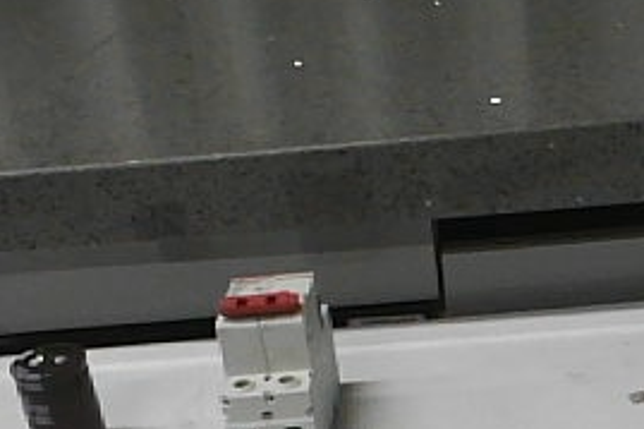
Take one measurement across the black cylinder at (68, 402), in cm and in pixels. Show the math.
True size ≈ 2.9 cm
Edge pixels: (26, 417), (94, 394)
Apparent size = √((94 - 26)² + (417 - 394)²) = 72 px
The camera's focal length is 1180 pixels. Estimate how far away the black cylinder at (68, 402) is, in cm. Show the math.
Depth = focal length · true size / apparent size = 1180 · 2.9 / 72 = 47.5 cm
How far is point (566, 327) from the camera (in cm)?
56.5
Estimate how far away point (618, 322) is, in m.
0.564
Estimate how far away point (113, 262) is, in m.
0.590
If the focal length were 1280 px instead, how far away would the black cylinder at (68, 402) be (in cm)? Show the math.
Depth = focal length · true size / apparent size = 1280 · 2.9 / 72 = 51.6 cm
